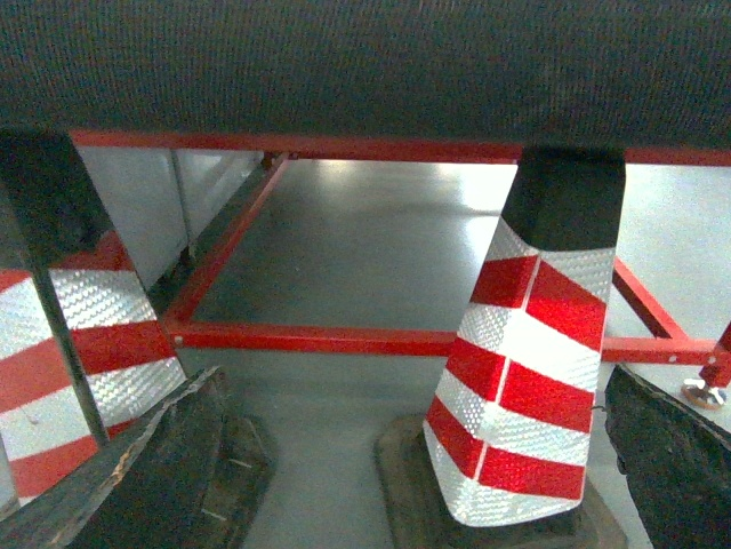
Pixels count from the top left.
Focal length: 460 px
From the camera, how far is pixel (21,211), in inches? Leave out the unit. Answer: 16.4
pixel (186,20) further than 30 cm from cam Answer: No
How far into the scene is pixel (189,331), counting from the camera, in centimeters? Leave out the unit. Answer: 90.9
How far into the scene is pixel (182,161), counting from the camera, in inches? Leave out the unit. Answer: 48.7
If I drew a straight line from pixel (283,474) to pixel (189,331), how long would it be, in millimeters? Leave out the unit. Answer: 333
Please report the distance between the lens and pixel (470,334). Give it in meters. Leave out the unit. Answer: 0.621
